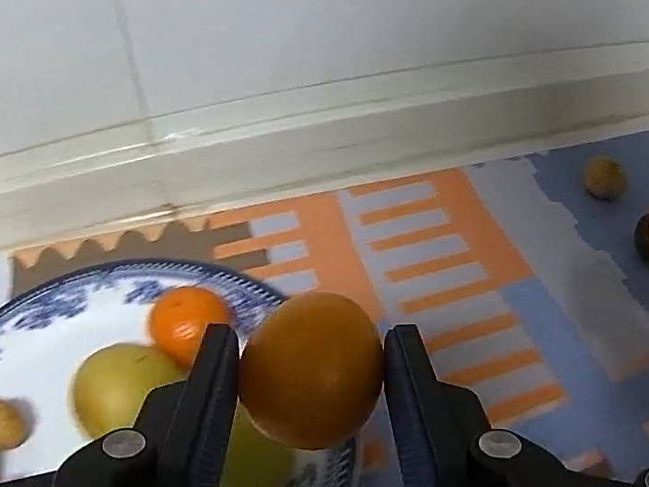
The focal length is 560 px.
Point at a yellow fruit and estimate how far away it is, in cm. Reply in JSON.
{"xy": [309, 386], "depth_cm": 10.4}
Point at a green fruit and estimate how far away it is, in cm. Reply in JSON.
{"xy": [116, 378], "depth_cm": 19.8}
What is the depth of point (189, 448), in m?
0.075
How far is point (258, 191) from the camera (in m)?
0.367
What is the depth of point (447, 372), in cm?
24.0
